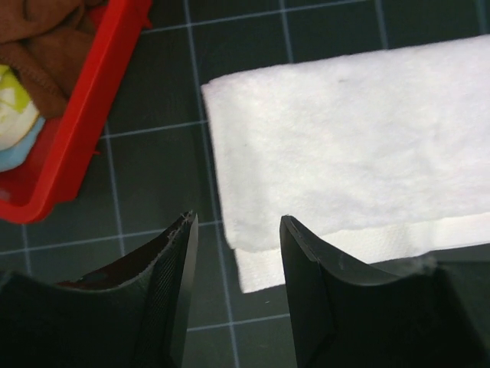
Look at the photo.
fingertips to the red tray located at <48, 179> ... 18.4 cm.
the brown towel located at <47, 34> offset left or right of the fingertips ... 18.1 cm to the left.
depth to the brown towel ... 27.8 cm.
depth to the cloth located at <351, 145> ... 28.9 cm.
